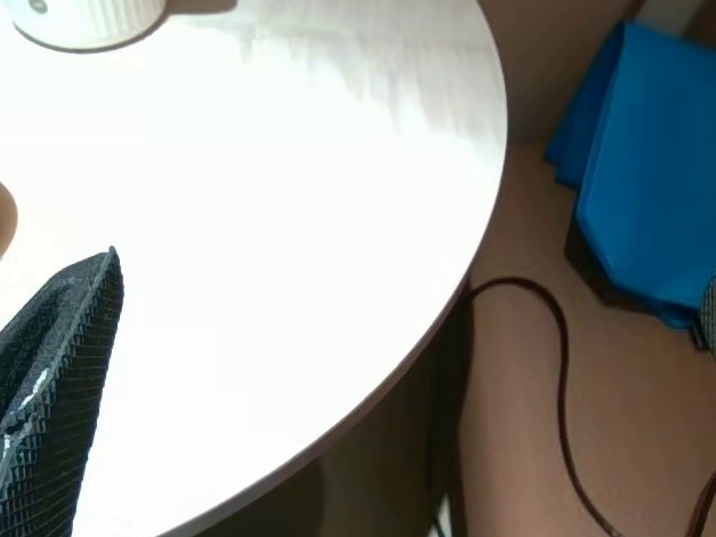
1. Depth to pixel 321,70, please.
16.5 inches
2. Report the point-to-point distance between pixel 386,219 and pixel 231,192.
3.1 inches
3. Which is closer to where the photo was taken from, pixel 634,413 or pixel 342,67?
Pixel 342,67
4. I want to know how far pixel 204,231 is from the camera.
13.7 inches
5. I'm checking: pixel 386,219 further than 20 inches from the camera? Return a boolean.
False
6. How far is pixel 239,113 from me, looking through this camera?
15.6 inches
